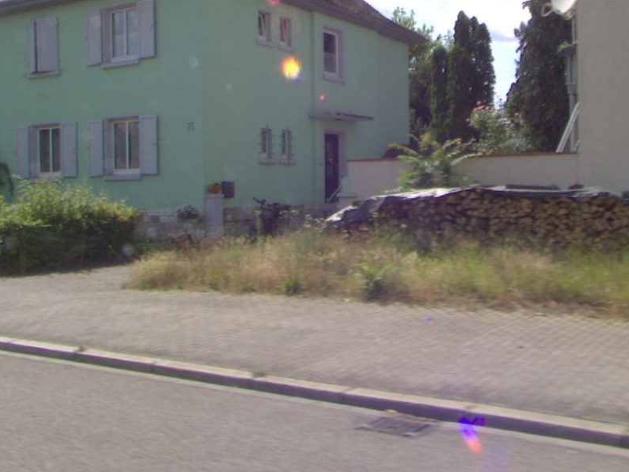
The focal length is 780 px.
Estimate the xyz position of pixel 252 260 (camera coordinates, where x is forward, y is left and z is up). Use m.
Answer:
(12.73, 0.98, -0.37)

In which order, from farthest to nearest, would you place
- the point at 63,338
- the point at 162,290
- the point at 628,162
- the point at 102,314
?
1. the point at 628,162
2. the point at 162,290
3. the point at 102,314
4. the point at 63,338

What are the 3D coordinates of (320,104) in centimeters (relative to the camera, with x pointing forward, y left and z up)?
(2390, -19, 387)

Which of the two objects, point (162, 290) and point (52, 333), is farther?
point (162, 290)

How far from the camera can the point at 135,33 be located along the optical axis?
22.9 metres

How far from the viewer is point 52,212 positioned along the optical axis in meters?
16.1

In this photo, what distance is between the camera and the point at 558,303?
942 centimetres

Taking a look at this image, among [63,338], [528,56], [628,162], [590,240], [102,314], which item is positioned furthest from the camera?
[528,56]

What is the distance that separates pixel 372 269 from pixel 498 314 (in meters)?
2.01

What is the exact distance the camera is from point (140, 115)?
21308 millimetres

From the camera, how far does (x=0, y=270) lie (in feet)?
50.9

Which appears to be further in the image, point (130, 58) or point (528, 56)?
point (528, 56)

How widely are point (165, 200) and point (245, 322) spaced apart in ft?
40.2

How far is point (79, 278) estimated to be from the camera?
14174 mm

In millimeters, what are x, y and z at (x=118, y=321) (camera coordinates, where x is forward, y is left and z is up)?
(9622, 2338, -971)

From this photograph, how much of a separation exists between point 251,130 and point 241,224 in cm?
249

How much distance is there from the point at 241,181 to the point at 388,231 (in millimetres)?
8252

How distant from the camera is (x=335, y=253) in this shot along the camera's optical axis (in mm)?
11855

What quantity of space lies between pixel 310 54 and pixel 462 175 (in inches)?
376

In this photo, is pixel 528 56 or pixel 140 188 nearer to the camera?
pixel 140 188

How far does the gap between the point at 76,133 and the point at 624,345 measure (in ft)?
61.0

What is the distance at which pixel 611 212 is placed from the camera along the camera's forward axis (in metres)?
11.7

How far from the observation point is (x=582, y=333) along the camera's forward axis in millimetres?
8072
